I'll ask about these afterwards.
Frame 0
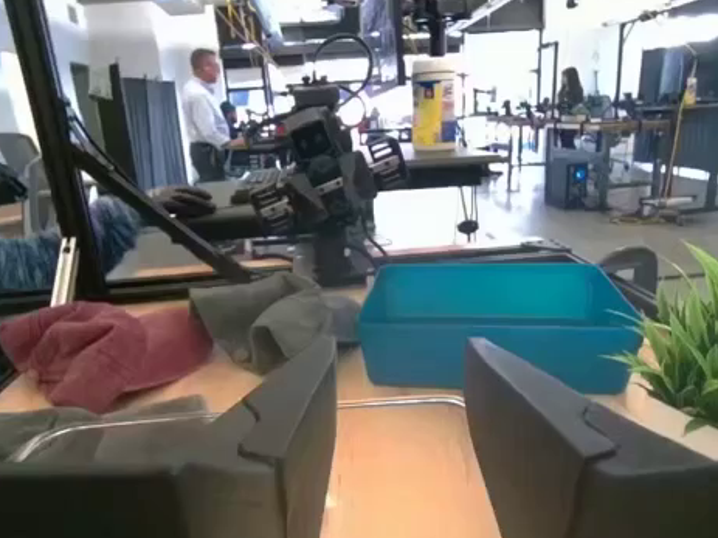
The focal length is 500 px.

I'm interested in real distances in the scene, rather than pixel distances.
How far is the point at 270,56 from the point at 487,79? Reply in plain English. The distance is about 2.02 m.
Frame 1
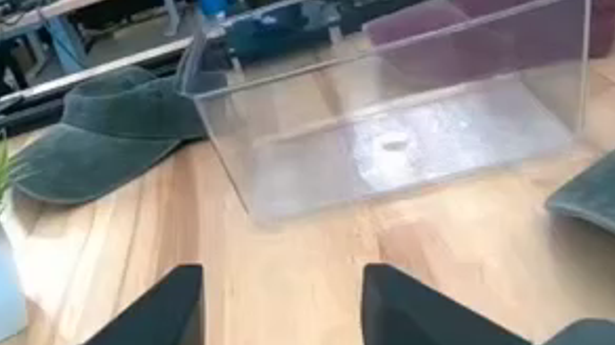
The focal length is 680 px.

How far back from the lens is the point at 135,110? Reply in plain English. It's 0.59 m away.
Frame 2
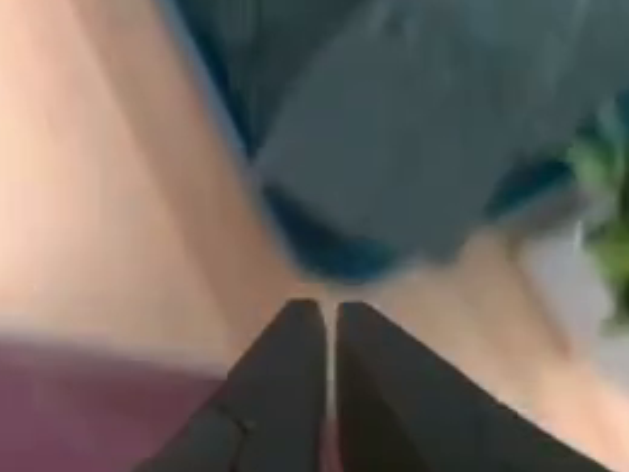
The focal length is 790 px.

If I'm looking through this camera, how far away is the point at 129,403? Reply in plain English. Looks like 0.28 m.
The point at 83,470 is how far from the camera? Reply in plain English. Estimated at 0.26 m.
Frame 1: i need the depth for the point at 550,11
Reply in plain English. The depth is 0.38 m.
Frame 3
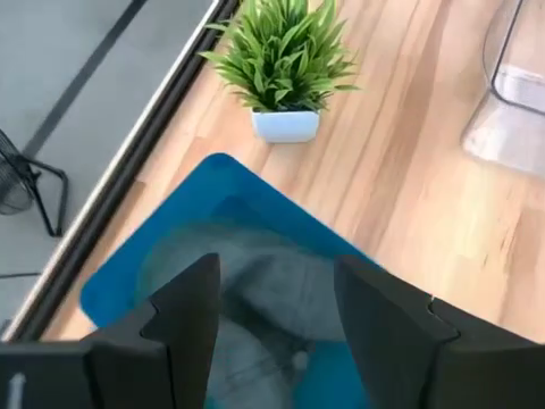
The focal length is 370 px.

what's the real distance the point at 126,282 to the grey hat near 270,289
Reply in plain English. That's roughly 0.14 m.
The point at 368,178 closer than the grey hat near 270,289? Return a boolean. false
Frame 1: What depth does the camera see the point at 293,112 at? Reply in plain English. I'd estimate 0.40 m.
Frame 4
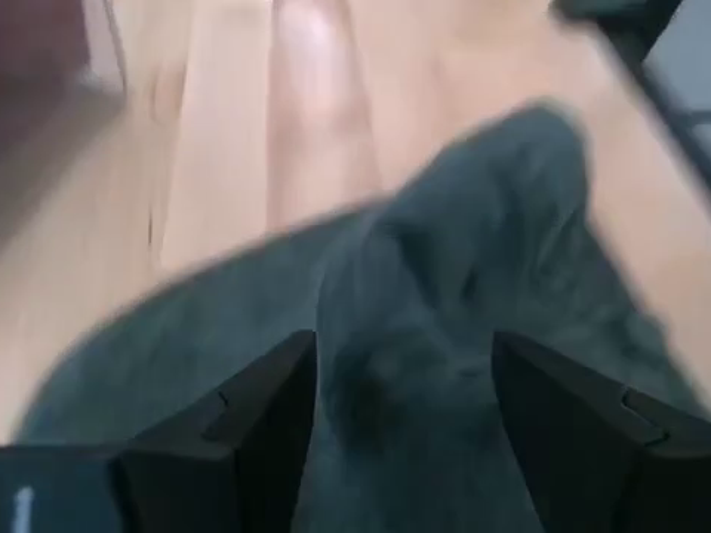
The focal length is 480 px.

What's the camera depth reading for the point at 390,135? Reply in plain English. Maybe 0.24 m.
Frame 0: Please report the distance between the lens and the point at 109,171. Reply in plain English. The camera is 0.72 m from the point at 109,171.
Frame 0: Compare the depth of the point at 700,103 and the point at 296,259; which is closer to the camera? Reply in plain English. The point at 296,259 is nearer the lens.
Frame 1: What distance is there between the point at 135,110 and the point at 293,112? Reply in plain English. Roughly 0.24 m.
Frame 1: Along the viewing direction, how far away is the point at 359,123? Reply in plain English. 0.41 m.
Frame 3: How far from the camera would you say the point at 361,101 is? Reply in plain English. Roughly 0.44 m.
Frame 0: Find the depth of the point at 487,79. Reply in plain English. I'd say 4.73 m.
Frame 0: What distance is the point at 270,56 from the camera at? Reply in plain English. Depth: 4.37 m.
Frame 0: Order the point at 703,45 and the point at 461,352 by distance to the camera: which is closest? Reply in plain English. Going with the point at 461,352.
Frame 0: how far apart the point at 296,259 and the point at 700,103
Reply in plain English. Roughly 4.69 m in a straight line.
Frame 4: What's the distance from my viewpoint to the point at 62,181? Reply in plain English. It's roughly 0.21 m from the lens.
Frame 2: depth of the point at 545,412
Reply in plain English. I'd estimate 0.32 m.
